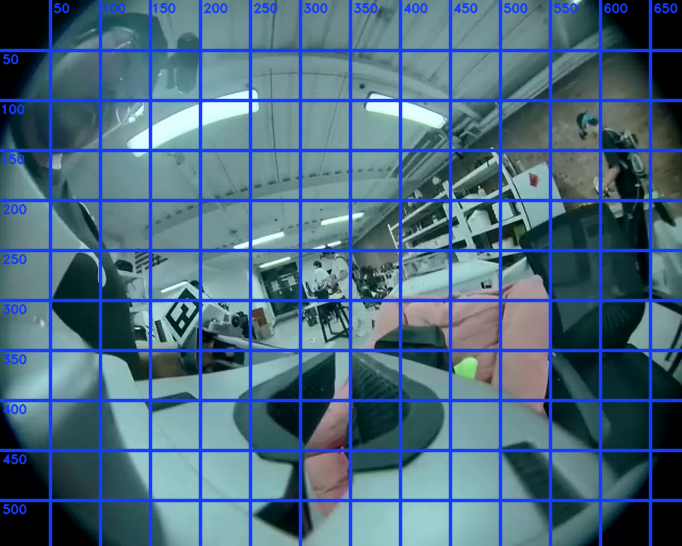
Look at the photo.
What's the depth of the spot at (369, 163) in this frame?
9.2 ft
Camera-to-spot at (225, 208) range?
7.5 ft
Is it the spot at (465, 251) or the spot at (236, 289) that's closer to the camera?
the spot at (465, 251)
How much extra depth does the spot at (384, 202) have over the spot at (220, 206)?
8.7 ft
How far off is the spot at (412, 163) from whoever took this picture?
9.1 ft
